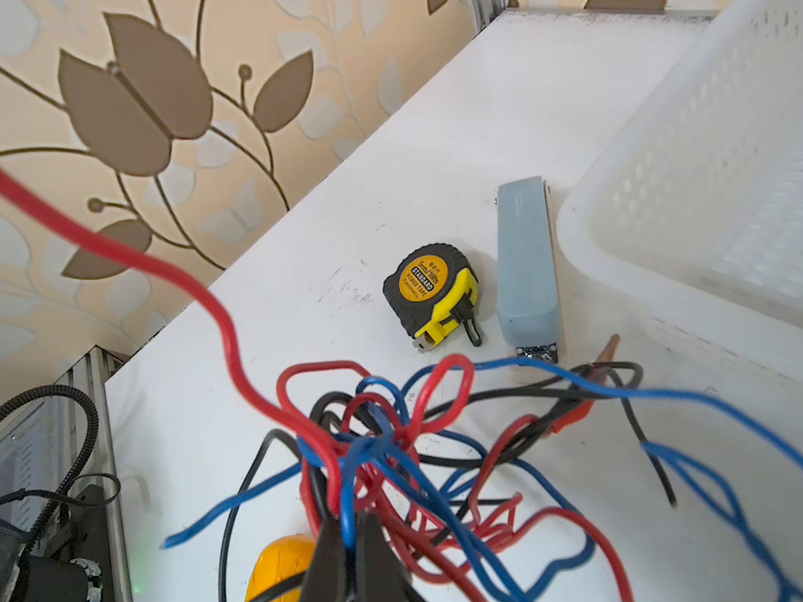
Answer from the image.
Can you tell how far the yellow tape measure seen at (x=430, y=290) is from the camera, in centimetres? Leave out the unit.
31.8
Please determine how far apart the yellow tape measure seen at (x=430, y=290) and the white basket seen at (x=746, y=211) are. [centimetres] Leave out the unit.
20.9
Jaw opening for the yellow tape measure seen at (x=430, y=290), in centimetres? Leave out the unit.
7.1
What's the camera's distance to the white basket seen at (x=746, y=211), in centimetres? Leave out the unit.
27.2
